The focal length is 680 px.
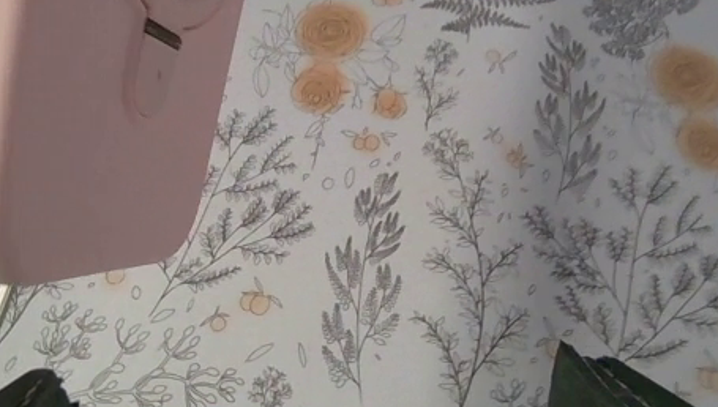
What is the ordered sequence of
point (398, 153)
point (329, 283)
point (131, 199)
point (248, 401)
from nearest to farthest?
point (131, 199), point (248, 401), point (329, 283), point (398, 153)

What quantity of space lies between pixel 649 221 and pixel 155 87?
28.0 centimetres

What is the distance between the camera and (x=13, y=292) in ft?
1.01

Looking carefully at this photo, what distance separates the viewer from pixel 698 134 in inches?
14.11

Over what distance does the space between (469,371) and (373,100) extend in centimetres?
14.5

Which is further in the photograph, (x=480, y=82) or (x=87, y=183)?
(x=480, y=82)

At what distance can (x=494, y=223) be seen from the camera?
333mm

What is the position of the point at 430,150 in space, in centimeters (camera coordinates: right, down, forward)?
(3.5, -2.7, 34.7)

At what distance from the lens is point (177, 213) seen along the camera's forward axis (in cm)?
14.4

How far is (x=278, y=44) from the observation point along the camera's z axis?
1.218ft

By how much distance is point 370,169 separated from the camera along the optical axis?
1.122 feet

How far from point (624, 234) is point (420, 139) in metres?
0.11

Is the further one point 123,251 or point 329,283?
point 329,283

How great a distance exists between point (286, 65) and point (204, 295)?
0.438 feet

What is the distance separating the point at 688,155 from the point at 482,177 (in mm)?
107

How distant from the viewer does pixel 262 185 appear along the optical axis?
1.100ft

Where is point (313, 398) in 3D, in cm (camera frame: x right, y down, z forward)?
(-2.0, 8.3, 29.5)

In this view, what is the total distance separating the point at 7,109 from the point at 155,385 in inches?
9.15

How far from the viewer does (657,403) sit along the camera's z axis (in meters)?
0.08

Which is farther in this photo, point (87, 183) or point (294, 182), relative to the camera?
point (294, 182)

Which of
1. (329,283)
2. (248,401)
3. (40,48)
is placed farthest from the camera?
(329,283)

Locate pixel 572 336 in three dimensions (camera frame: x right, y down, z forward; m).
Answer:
(0.094, 0.059, 0.312)

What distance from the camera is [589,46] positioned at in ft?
1.25
